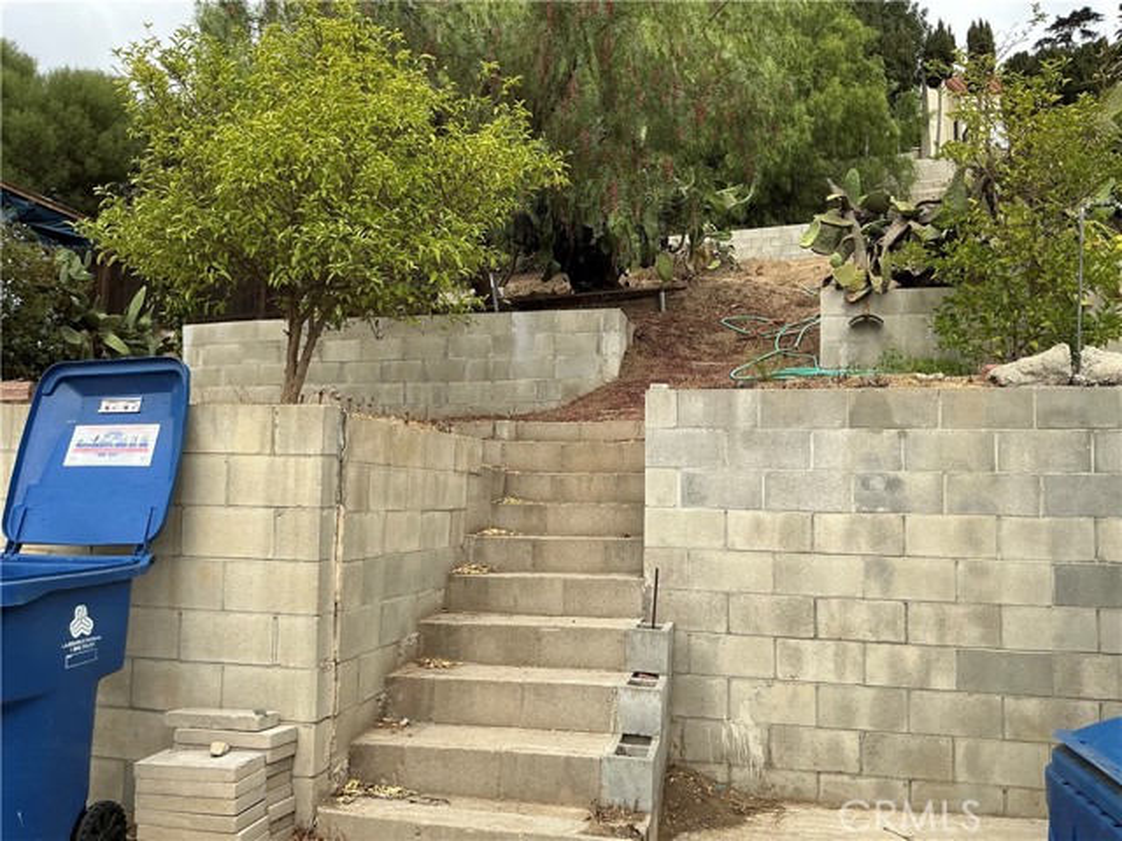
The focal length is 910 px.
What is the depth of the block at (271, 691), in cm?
359.3
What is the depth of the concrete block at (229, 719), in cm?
349.0
